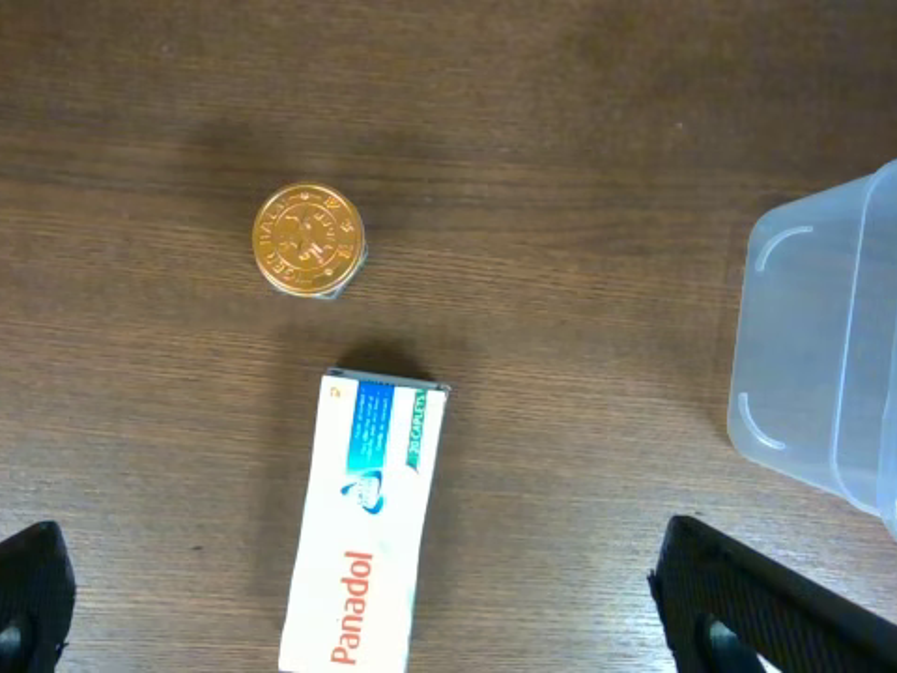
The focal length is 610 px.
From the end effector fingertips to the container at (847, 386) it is 0.20 meters.
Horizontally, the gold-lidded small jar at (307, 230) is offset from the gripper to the left.
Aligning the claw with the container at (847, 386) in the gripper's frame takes 0.16 meters to the right and 0.03 meters down.
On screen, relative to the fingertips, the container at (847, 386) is higher.
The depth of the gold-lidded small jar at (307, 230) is 0.21 meters.
